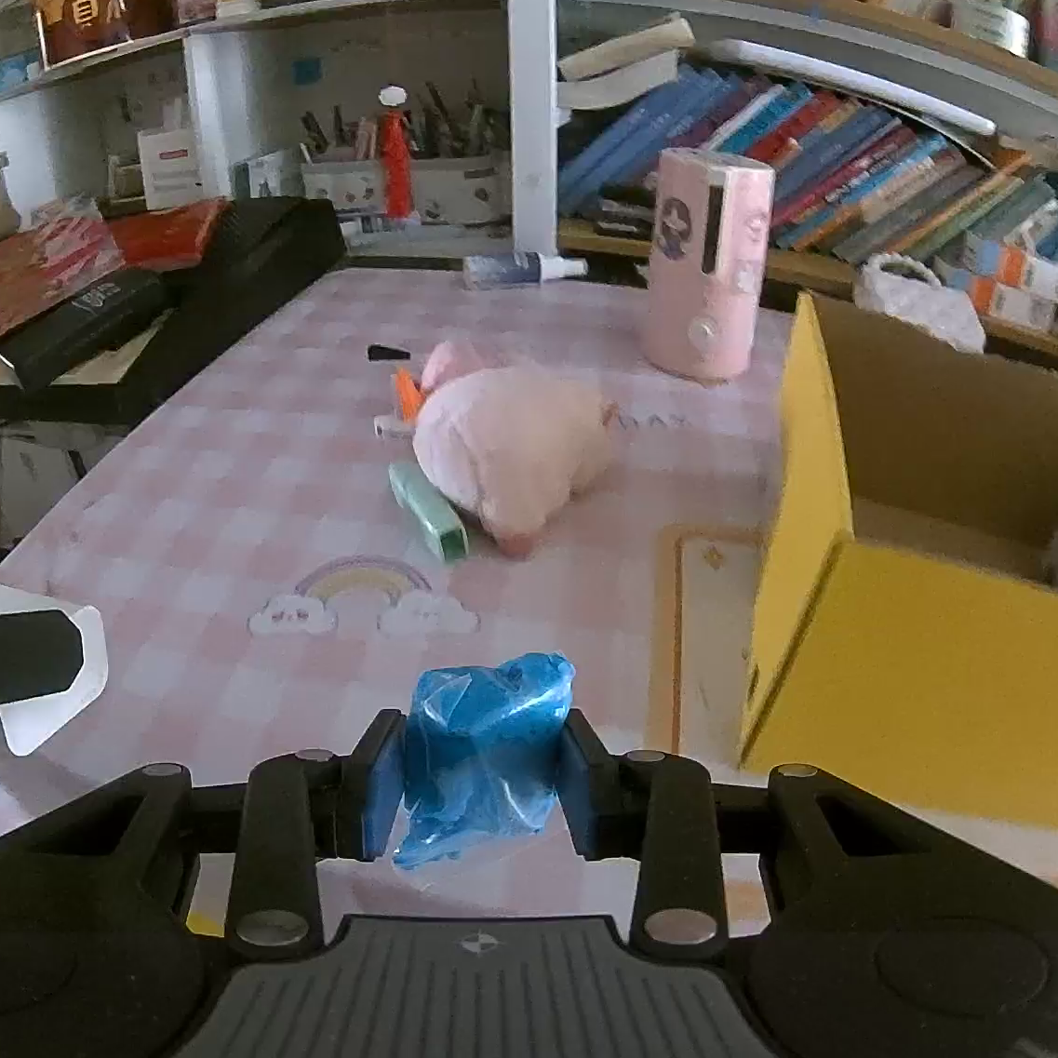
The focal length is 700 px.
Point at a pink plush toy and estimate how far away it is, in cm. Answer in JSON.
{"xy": [510, 449], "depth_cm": 31.2}
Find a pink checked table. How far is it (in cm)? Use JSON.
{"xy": [220, 500], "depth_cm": 38.0}
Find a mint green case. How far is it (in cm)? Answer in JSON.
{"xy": [430, 511], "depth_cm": 33.1}
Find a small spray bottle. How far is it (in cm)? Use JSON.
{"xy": [517, 269], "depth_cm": 60.7}
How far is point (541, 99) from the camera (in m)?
0.531
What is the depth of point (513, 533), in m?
0.327
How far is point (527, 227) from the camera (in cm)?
62.2
